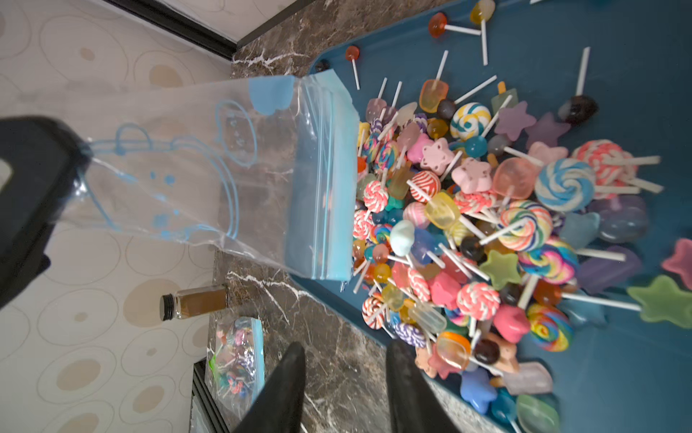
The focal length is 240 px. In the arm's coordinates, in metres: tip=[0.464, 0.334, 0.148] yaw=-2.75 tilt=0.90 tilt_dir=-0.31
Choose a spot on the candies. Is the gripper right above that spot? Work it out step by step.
Candies: pixel (468, 225)
Going straight down, the gripper lands at: (442, 304)
Offset right in the picture ~ 0.017 m
Offset up in the picture ~ 0.048 m
Picture right, in the arm's axes = (cos(yaw), sin(yaw)) = (cos(-2.75), sin(-2.75)) = (-0.924, -0.382)
Picture up, in the arm's axes = (-sin(yaw), cos(yaw)) = (0.382, -0.924)
Move = offset right * picture right + offset up * picture up = 0.017 * (-0.924, -0.382) + 0.048 * (0.382, -0.924) = (0.003, -0.051) m
Goal = tip + move = (0.464, 0.334) + (0.003, -0.051) = (0.467, 0.283) m
Length of the move = sqrt(0.003**2 + (-0.051)**2) = 0.051 m
Lined up (within 0.02 m)? 0.051 >= 0.02, so no
